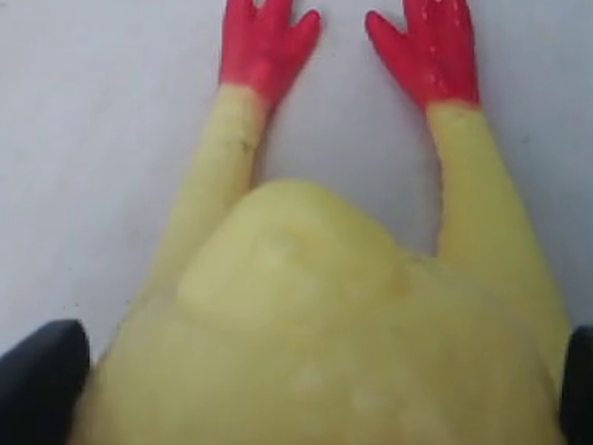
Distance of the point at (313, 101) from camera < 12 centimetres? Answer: Nope.
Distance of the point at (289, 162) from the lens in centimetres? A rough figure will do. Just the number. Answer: 20
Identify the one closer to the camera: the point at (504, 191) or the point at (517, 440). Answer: point at (517, 440)
